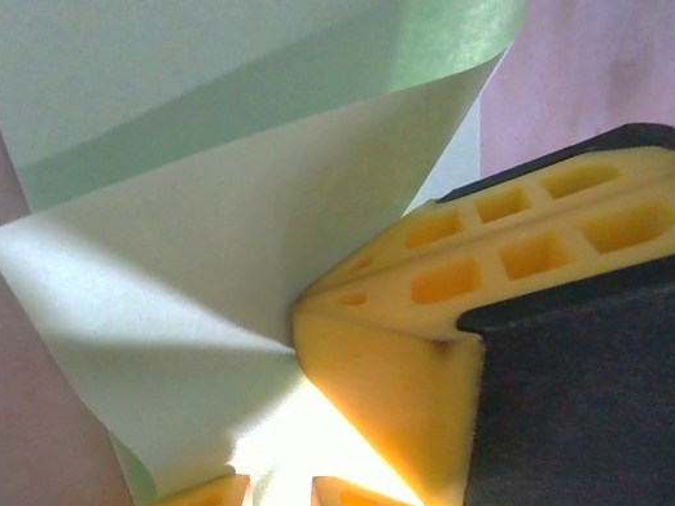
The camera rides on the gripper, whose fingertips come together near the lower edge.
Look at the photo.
Relative to where the hand is now, is the paper at (106,91) left or right? Reply in plain English.
For alignment with the paper at (106,91), the direction of travel is left.
what is distance of the paper at (106,91) to the camera
Reply in plain English.
The scene depth at the paper at (106,91) is 6.8 centimetres.
I'd like to know the vertical offset, gripper frame, from my fingers' line to the paper at (106,91). Reply in plain English.
Seen from the wrist camera, the paper at (106,91) sits off the gripper axis vertically, at 6.9 centimetres up.
